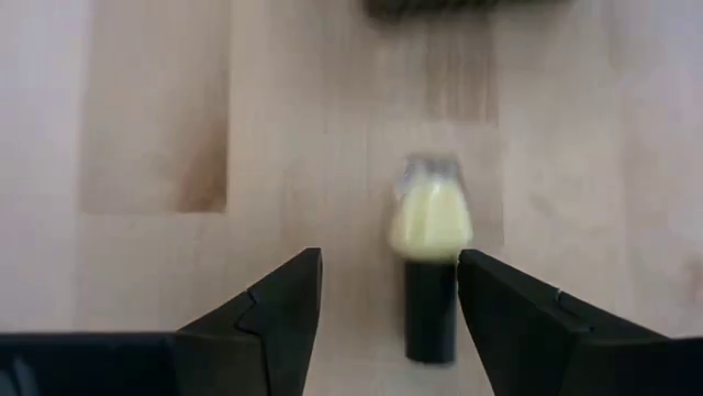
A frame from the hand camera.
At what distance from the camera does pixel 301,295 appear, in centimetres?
8.1 centimetres

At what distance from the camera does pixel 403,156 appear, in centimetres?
12.6 centimetres

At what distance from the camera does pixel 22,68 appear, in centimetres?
11.6 centimetres

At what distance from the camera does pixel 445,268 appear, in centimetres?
10.8 centimetres

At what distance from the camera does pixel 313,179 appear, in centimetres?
12.2 centimetres

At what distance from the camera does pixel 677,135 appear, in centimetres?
13.7 centimetres

